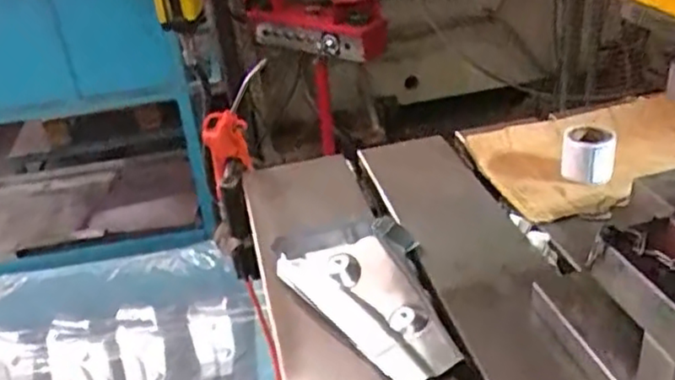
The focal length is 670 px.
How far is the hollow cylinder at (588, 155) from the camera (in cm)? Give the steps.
Opposite edges: (588, 126), (588, 184)
Physical size: about 7.4 cm
Size in the image = 184 - 126 = 58 px
Depth = focal length * physical size / size in the image = 670 * 7.4 / 58 = 85.5 cm
